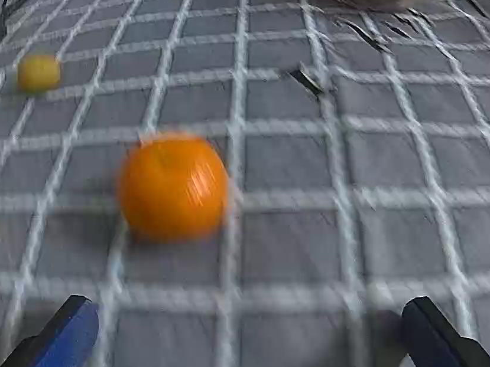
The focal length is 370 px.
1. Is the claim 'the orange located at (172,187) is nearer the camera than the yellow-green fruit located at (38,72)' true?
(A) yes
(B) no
A
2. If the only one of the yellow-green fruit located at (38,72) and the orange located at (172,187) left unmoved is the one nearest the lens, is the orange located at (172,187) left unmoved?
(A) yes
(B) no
A
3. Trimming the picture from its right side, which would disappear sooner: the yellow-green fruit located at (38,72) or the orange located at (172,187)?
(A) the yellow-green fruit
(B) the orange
B
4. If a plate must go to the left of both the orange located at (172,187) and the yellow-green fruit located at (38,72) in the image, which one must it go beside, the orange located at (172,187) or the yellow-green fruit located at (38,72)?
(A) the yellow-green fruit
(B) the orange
A
